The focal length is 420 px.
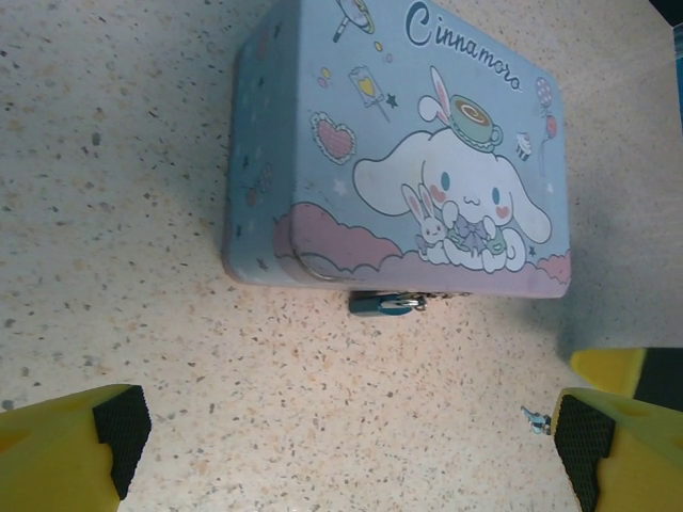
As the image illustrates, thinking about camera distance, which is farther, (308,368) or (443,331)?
(443,331)

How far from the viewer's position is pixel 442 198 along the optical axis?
0.175 m

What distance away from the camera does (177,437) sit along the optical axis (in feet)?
0.574

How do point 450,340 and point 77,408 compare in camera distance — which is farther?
point 450,340

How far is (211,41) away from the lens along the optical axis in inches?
8.01

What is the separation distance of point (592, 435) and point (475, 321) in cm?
21.6

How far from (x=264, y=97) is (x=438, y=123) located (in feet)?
0.243

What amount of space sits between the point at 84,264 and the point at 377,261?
0.115 meters

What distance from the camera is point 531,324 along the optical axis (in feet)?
1.084

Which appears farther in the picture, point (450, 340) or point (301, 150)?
point (450, 340)

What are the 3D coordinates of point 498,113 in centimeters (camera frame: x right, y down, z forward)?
(7.8, -7.0, 20.4)

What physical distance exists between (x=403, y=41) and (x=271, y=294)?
12.9cm

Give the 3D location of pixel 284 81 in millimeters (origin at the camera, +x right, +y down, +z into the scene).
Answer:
(-20, -62, 149)

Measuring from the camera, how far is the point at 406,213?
162 mm

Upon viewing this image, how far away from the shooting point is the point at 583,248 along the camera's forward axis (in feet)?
1.288

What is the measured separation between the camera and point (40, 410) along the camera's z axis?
76mm

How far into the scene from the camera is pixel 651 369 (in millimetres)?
225

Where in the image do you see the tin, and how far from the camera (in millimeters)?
[320, 128], 144 millimeters
